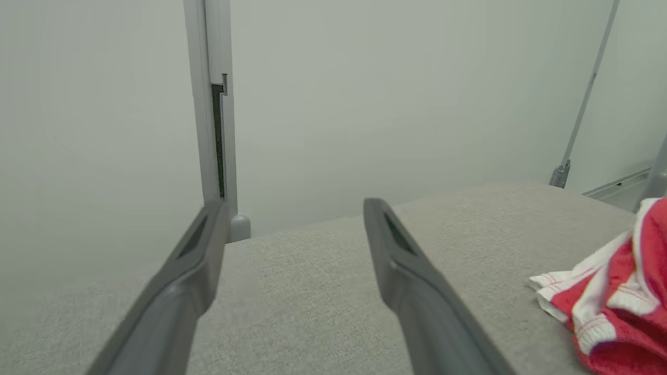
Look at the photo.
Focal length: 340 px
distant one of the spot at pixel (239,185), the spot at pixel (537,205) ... spot at pixel (239,185)
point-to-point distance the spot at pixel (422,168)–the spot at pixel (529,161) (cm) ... 43
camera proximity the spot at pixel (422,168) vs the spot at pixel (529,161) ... spot at pixel (422,168)
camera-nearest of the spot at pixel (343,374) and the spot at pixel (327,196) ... spot at pixel (343,374)
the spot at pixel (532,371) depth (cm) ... 23
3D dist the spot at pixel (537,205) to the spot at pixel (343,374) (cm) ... 40
